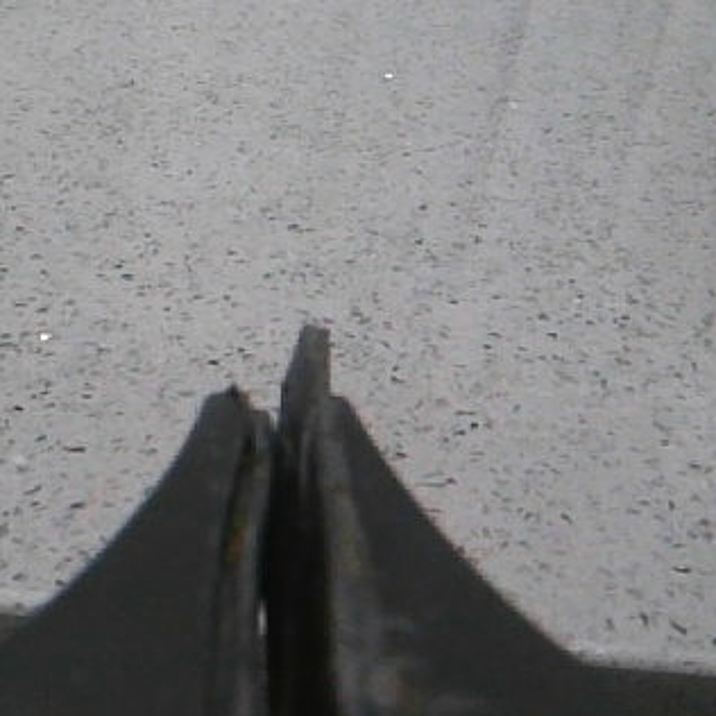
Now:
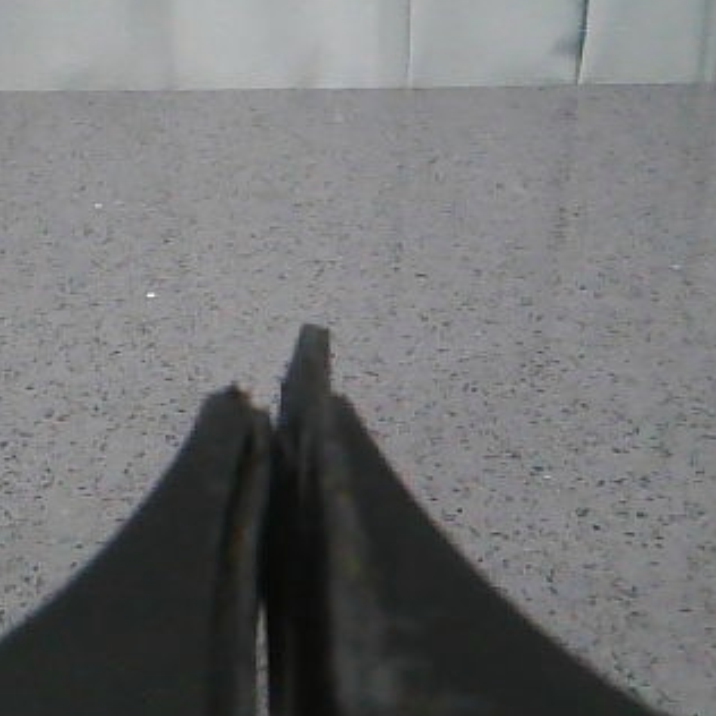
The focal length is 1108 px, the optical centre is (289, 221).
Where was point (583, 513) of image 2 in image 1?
[548, 130]
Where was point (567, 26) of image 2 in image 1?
out of view
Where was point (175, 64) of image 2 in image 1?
out of view
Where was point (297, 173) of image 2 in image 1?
out of view
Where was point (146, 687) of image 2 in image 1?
on the gripper
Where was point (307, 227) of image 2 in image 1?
out of view
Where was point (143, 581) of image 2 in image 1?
on the gripper
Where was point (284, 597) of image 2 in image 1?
on the gripper
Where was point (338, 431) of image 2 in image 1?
on the gripper
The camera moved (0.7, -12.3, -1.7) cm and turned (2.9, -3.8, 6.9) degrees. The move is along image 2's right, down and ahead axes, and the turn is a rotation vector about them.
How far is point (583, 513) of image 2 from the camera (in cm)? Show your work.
In image 1: (548, 130)
Lens distortion: small
Corrected for the turn = (548, 130) rotated by (-2.9, 3.8, -6.9) degrees = (616, 150)
Disparity in y = 150 - 513 = -363 px
Pixels from centre = 150 - 221 = -71 px
Depth = (focal length * move down - pixels from centre * move ahead) / disparity = (1108 * (-12.3) - (-71) * (-1.7)) / (-363) = (-13628.4 - 120.7) / (-363) = -13749.1 / (-363) = 37.9 cm
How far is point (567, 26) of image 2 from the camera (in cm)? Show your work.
In image 1: out of view, so can't triangulate
Depth: about 74.8 cm
